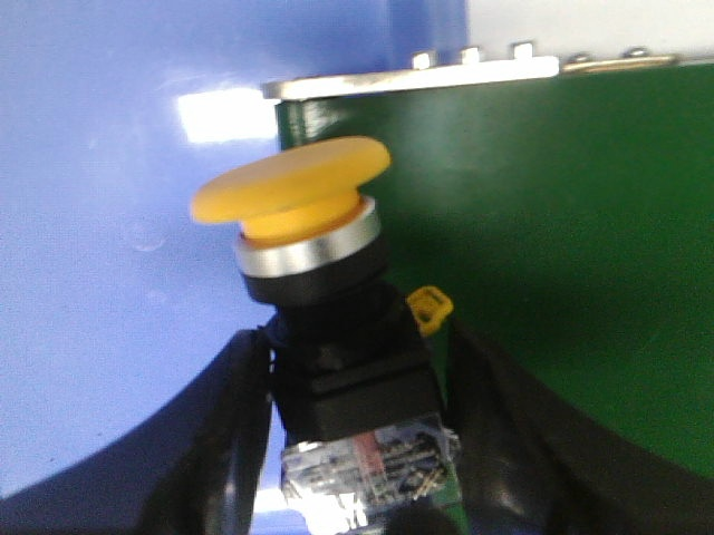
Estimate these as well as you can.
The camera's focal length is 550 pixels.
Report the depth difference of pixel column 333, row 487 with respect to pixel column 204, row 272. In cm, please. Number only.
-12.8
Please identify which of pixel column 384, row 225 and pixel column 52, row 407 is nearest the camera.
pixel column 384, row 225
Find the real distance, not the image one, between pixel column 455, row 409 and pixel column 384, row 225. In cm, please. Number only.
6.2
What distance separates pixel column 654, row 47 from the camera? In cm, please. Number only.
20.2
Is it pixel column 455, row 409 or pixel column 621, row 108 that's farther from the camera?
pixel column 621, row 108
